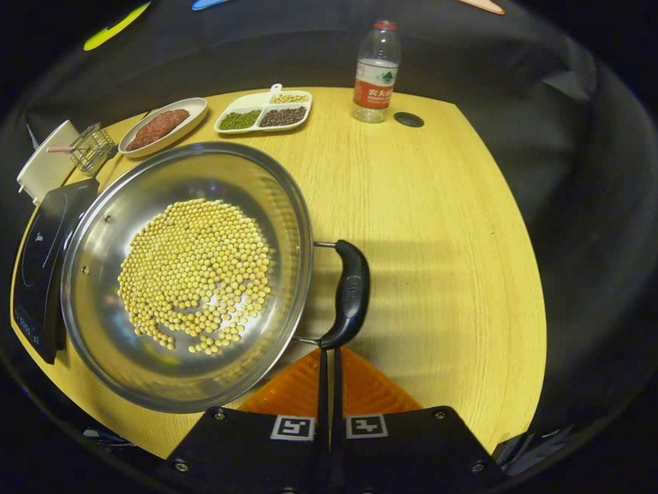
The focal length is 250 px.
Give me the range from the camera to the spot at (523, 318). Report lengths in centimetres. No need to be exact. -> 19 cm.
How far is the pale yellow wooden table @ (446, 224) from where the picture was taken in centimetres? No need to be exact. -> 25 cm.
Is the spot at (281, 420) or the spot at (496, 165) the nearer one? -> The spot at (281, 420).
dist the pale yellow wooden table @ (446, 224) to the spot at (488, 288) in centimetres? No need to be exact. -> 9 cm.
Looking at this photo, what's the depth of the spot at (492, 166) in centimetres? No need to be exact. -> 31 cm.
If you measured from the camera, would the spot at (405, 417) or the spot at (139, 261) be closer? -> The spot at (405, 417).
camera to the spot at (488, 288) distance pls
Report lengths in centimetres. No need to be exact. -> 21 cm.
